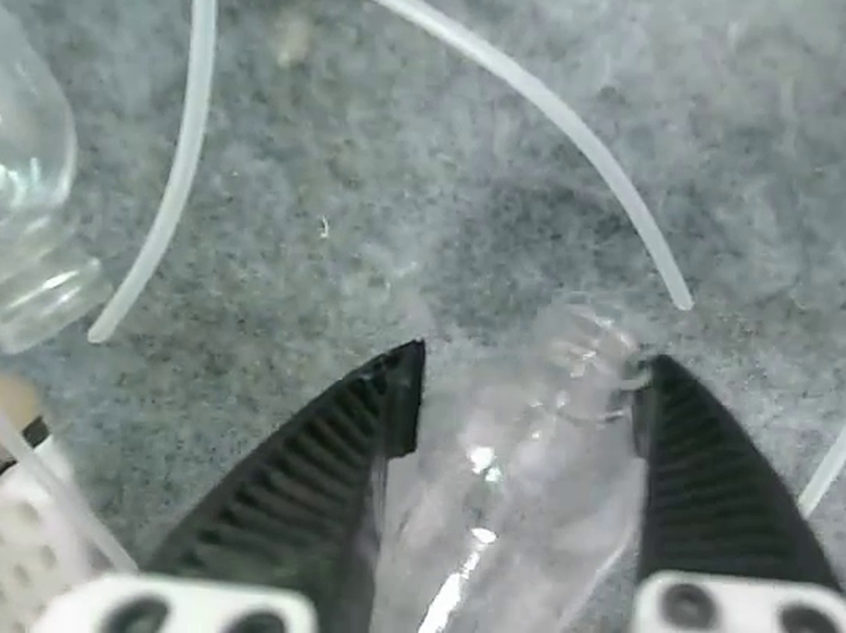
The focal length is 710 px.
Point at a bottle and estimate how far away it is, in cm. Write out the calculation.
Location: (523, 513)
Endpoints: (447, 445), (616, 554)
Span in the image = √((616 − 447)² + (554 − 445)²) = 201 px
Actual span ≈ 4.5 cm
Depth = focal length × actual span ÷ span in the image = 710 × 4.5 ÷ 201 = 15.9 cm
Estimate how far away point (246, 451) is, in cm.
14.5
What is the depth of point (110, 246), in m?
0.133
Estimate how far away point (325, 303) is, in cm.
13.4
